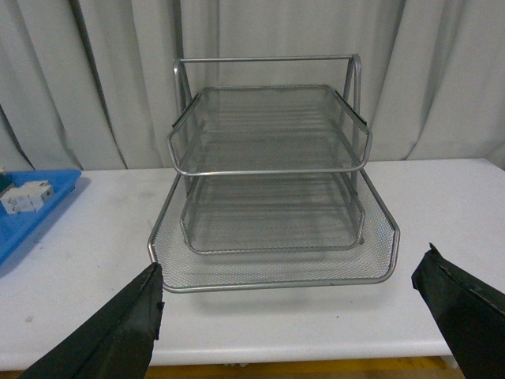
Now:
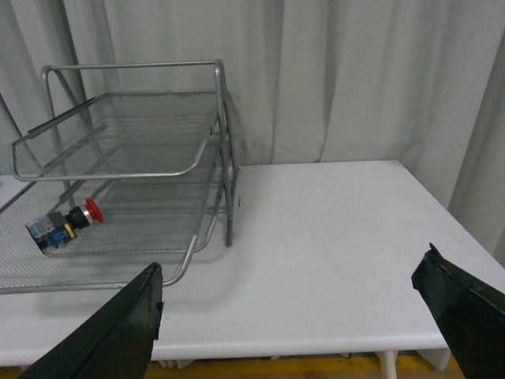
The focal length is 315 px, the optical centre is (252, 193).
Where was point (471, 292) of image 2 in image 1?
on the gripper
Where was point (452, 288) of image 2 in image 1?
on the gripper
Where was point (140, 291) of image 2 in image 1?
on the gripper
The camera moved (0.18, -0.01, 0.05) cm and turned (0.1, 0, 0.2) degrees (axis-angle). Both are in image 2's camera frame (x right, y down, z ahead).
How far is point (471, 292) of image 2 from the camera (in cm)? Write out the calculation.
Match in image 1: it moves with the camera, so can't triangulate
Depth: about 7.7 cm
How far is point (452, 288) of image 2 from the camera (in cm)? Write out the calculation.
Match in image 1: it moves with the camera, so can't triangulate
Depth: about 8.3 cm
